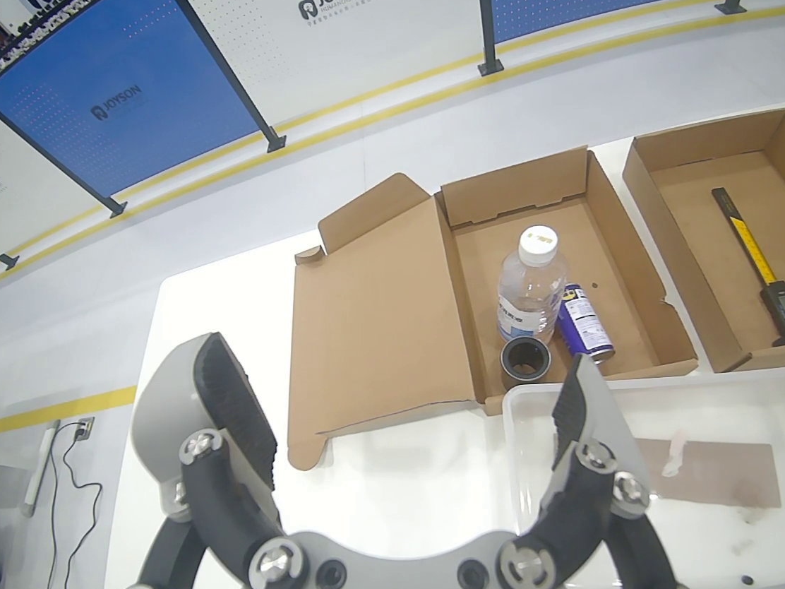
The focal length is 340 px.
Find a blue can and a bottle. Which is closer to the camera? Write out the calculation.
Blue can: at (582, 331), depth ≈ 37.2 cm
Bottle: at (532, 280), depth ≈ 29.6 cm
Compare the depths: 29.6 < 37.2
Closer to the camera: bottle
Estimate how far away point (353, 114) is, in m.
2.200
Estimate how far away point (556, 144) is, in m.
1.628
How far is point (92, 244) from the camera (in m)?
2.531
